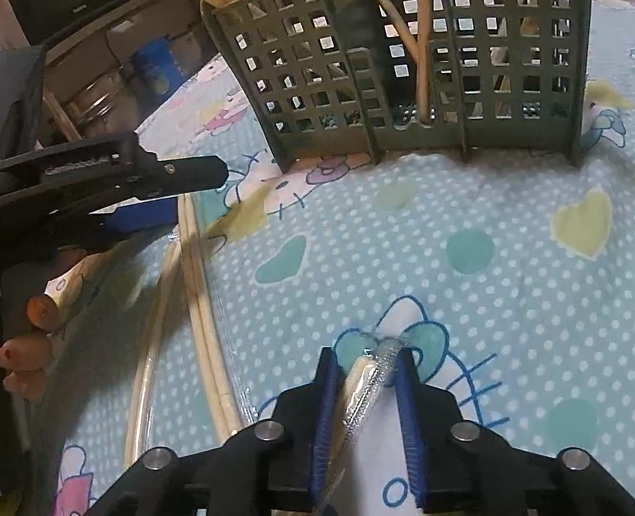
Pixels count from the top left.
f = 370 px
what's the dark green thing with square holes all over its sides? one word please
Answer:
basket
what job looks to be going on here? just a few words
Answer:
sorting wrapped chopsticks
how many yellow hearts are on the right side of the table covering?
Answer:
just one
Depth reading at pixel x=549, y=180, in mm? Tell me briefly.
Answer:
The camera is separated from pixel x=549, y=180 by 141 millimeters.
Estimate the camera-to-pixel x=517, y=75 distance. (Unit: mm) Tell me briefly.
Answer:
In this image, the depth of pixel x=517, y=75 is roughly 131 millimeters.
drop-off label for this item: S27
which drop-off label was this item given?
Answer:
the item's drop-off label is S27.
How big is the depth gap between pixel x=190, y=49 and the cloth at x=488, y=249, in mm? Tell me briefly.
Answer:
Relative to the camera, pixel x=190, y=49 is deeper than the cloth at x=488, y=249 by 924 millimeters.
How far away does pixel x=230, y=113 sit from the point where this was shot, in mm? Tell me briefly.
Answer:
Pixel x=230, y=113 is at a depth of 313 millimeters.
